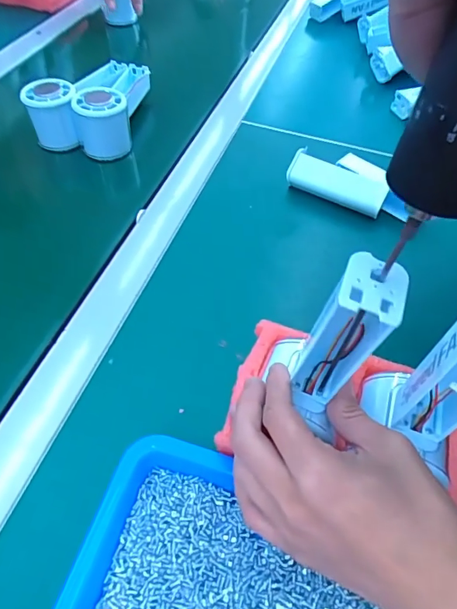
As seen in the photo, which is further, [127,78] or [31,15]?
[31,15]

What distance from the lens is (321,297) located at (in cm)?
46.5

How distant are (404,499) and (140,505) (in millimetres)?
154

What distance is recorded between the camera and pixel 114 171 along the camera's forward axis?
52.7cm

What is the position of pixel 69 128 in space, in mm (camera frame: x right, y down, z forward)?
(-180, -199, 481)

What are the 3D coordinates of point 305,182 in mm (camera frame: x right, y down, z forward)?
(79, -126, 439)

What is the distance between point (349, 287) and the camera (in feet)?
0.566

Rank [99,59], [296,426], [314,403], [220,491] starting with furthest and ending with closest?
[99,59], [220,491], [314,403], [296,426]

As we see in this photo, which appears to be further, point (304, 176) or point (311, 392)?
point (304, 176)

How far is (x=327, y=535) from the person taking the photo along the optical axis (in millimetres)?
189

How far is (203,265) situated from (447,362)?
0.304 meters

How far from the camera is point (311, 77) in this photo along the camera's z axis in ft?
2.148

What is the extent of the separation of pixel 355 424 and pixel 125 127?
1.346ft

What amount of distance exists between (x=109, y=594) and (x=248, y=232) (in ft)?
1.093

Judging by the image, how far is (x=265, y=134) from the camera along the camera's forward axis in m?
0.530

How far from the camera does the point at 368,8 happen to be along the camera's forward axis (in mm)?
731

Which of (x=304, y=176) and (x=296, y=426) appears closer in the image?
(x=296, y=426)

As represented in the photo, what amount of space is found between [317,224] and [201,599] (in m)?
0.345

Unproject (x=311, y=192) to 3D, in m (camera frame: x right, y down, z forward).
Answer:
(0.087, -0.117, 0.447)

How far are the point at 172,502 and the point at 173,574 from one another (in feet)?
0.122

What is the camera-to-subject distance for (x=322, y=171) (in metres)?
0.433

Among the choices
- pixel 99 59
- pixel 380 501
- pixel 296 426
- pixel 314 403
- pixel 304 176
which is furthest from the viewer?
pixel 99 59

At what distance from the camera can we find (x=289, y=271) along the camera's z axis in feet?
1.512
